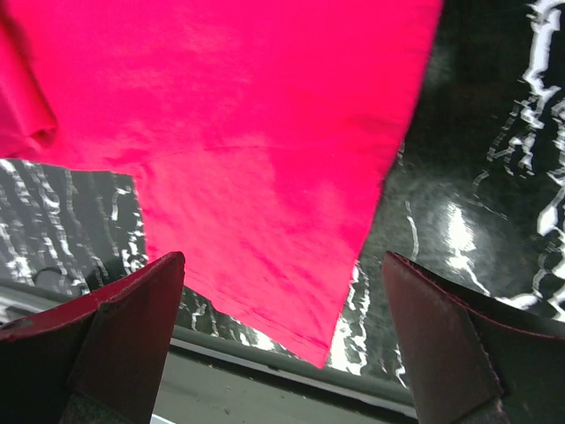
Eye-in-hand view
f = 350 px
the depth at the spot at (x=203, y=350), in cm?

36.1 centimetres

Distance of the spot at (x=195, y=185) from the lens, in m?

0.273 metres

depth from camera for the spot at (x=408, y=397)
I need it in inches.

10.5 inches

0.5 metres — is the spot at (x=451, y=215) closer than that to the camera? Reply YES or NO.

YES

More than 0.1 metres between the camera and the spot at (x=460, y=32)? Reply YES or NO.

YES

